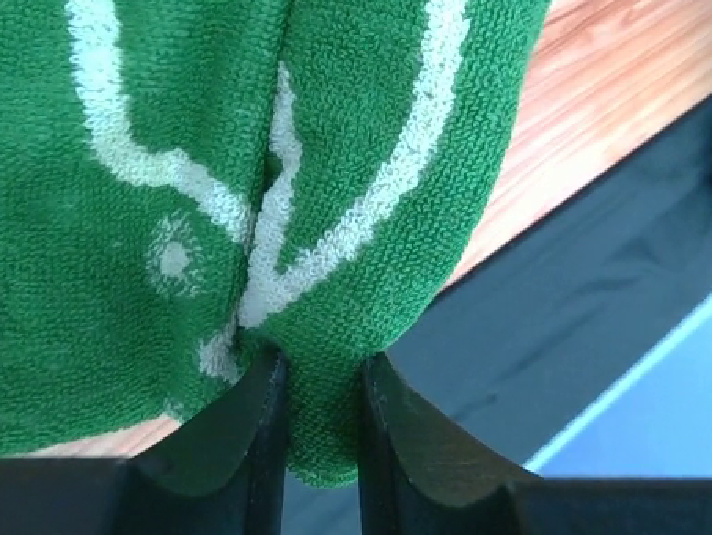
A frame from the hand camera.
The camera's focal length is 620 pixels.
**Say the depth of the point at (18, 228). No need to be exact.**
Close to 12 cm.

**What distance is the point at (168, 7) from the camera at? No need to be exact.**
Maybe 12 cm.

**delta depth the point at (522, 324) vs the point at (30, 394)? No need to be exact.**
Roughly 11 cm.

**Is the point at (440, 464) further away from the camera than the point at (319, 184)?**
no

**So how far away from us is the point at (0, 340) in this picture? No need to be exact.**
It's 13 cm away.

